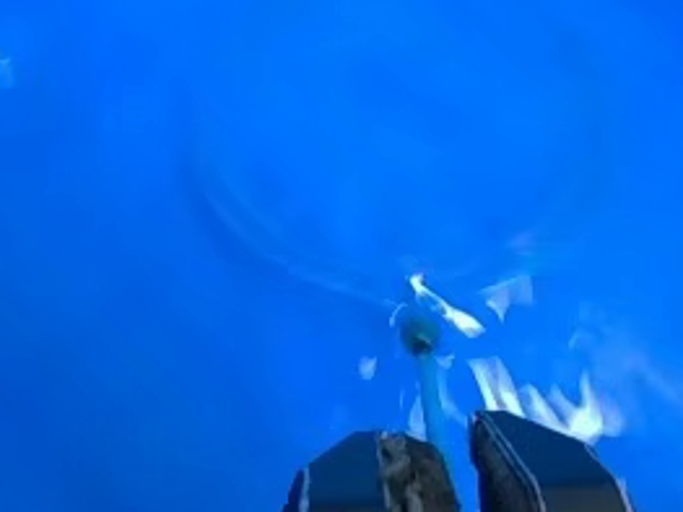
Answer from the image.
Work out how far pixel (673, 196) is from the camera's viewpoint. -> Approx. 166 mm
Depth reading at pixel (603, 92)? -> Approx. 173 mm
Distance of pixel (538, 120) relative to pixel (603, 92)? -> Approx. 13 mm
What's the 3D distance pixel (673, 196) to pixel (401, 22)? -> Approx. 54 mm
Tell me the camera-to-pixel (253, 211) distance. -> Approx. 162 mm
